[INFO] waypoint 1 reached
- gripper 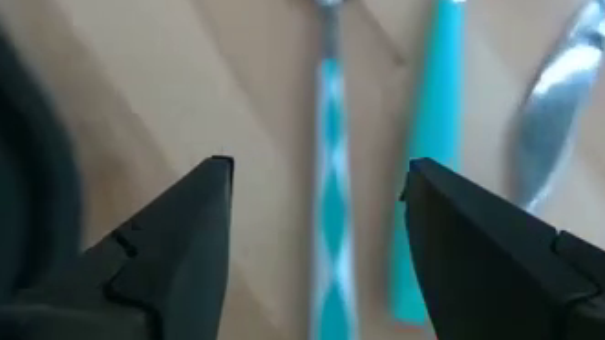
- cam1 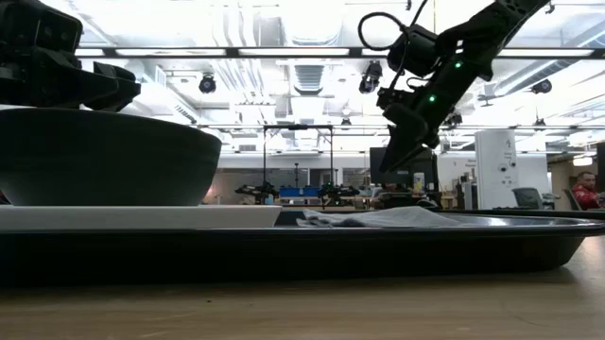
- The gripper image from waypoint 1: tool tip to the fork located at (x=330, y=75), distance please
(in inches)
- 4.0 inches
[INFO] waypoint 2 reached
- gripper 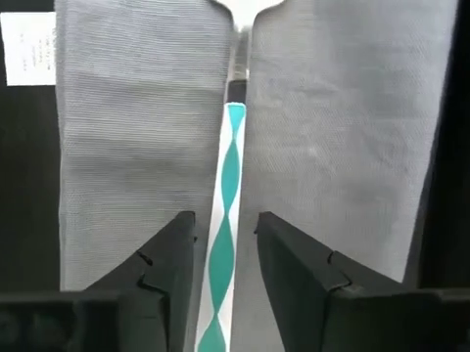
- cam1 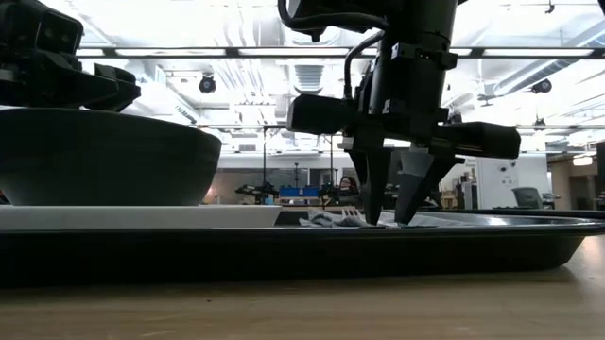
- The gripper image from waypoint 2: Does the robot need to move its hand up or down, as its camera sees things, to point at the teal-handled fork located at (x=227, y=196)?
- up
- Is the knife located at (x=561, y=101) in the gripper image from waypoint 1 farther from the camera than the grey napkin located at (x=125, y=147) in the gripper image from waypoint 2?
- yes
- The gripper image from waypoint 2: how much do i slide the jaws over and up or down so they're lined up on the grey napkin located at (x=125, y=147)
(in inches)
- 1.4 inches left, 1.1 inches up
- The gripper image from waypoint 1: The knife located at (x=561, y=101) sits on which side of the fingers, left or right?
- right
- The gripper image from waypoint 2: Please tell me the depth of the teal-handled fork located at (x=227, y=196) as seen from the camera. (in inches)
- 4.1 inches
